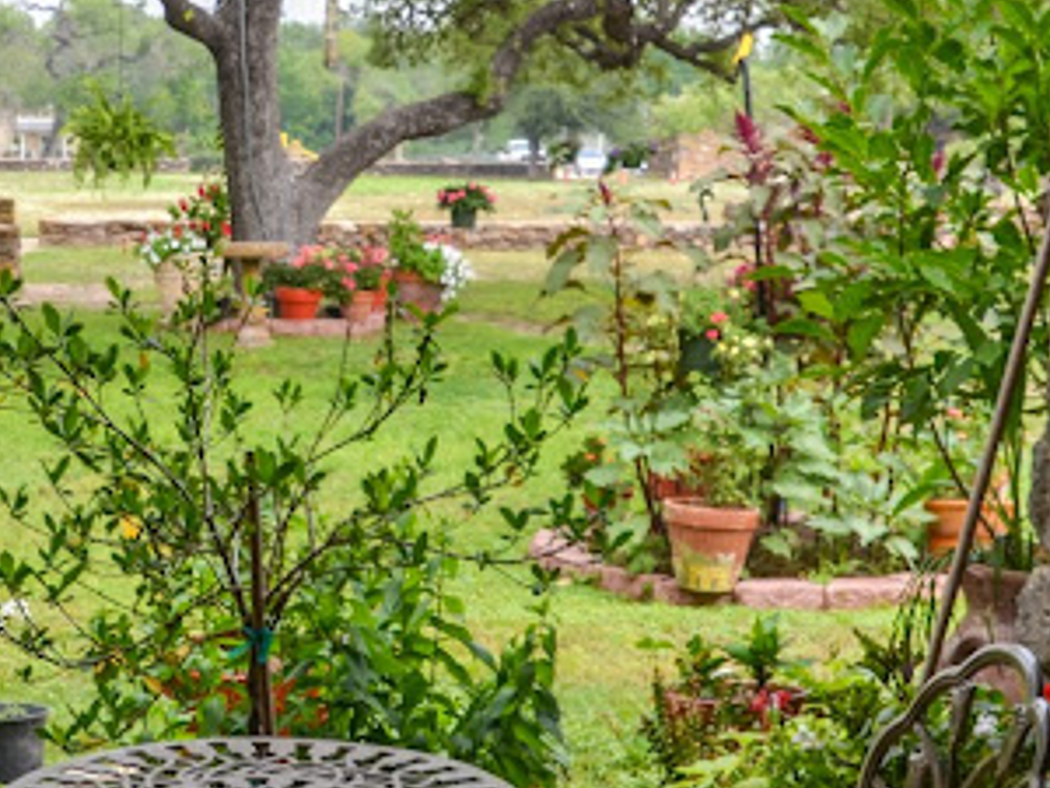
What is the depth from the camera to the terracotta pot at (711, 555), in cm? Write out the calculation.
Edges: (711, 504), (711, 600)
Real span across the view ≈ 30.4 cm
Span in pixels = 600 - 504 = 96 px
Focal length ≈ 2090 px
Depth = focal length · real span / span in pixels = 2090 · 30.4 / 96 = 661.8 cm
